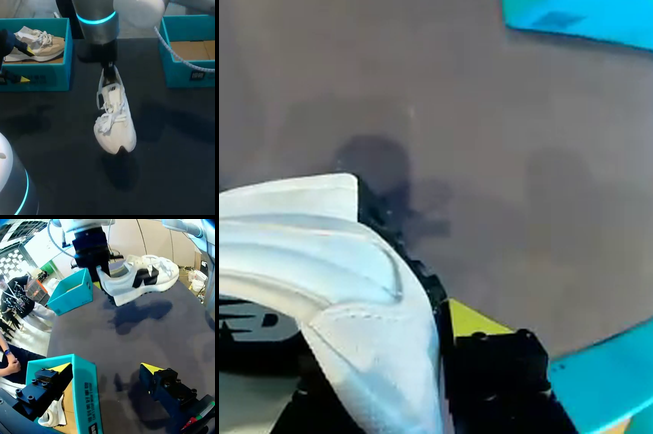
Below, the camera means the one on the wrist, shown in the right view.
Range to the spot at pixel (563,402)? 31 cm
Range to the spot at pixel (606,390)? 31 cm
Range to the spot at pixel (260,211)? 11 cm
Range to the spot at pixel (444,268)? 32 cm
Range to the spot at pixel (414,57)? 27 cm
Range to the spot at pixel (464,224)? 32 cm
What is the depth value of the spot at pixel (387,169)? 29 cm
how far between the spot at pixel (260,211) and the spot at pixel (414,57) 22 cm
